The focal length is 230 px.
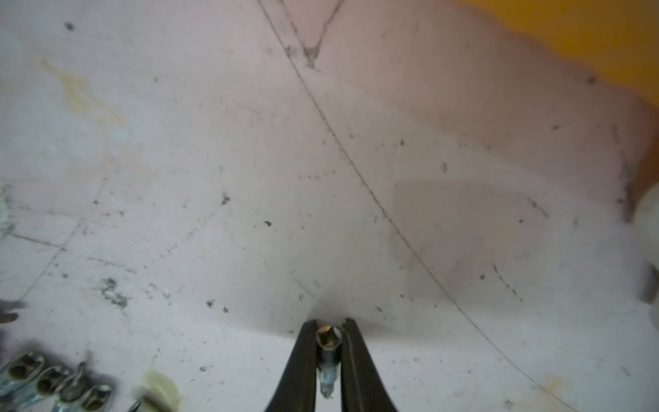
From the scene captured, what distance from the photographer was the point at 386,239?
8.4 cm

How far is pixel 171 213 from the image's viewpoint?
82 mm

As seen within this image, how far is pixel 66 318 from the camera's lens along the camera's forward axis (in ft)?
0.315

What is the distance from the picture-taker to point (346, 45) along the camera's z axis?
6.6 centimetres

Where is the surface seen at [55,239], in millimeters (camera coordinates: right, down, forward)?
(-101, 13, 86)

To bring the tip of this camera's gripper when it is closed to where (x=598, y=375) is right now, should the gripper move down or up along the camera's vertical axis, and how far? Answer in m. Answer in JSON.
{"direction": "down", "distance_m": 0.021}

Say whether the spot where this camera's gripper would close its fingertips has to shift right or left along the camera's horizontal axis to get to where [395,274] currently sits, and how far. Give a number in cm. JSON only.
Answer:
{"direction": "right", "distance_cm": 2.6}

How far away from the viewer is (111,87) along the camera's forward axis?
2.77 inches

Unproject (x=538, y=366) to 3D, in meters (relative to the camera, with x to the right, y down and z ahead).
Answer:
(0.092, 0.067, 0.100)

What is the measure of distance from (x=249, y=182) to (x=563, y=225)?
0.111m

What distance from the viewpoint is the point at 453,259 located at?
0.086m

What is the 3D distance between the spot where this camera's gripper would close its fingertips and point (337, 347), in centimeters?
1.2

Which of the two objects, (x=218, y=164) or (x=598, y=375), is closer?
(x=218, y=164)

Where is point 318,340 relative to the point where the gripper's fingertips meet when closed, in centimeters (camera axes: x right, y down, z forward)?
(-0.4, -0.2, -0.9)

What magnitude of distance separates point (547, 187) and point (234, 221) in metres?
0.108

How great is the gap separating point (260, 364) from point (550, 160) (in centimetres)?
13.2

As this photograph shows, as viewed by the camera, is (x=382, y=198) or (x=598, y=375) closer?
(x=382, y=198)

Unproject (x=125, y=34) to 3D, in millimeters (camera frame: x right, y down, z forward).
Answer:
(-58, -45, 66)

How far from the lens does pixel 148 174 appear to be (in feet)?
0.256

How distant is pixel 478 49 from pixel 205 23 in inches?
3.08

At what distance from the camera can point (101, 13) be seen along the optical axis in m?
0.065

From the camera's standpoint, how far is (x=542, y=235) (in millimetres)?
83

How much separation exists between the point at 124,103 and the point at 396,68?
0.084 m
